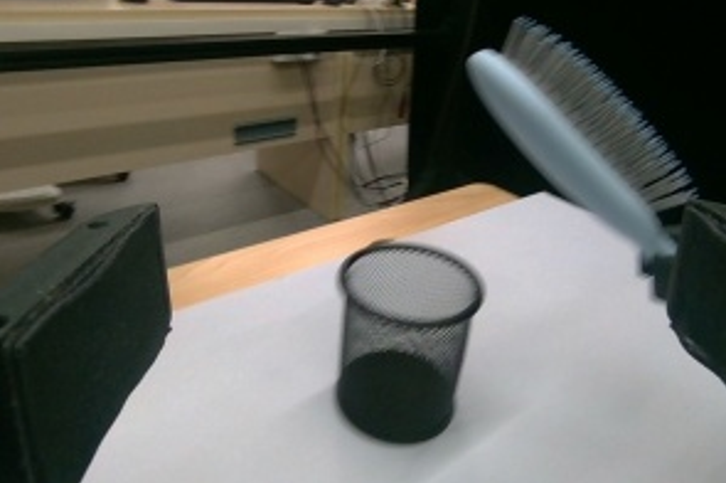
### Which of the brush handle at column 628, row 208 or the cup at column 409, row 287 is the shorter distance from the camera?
brush handle

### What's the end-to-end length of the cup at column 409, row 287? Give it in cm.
12.4

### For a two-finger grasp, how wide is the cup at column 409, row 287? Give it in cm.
7.3

